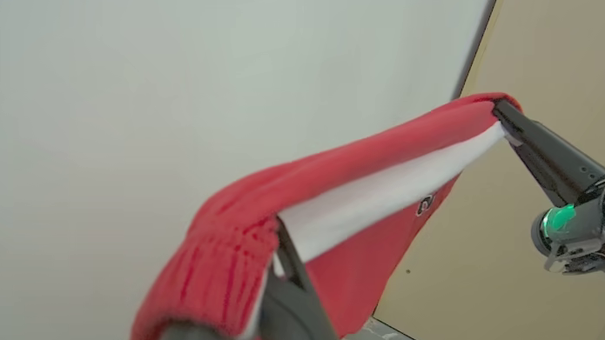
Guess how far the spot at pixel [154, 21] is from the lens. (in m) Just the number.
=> 0.300
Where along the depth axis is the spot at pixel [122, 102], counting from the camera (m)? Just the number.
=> 0.300
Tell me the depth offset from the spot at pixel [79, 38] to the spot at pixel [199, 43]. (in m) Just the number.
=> 0.077
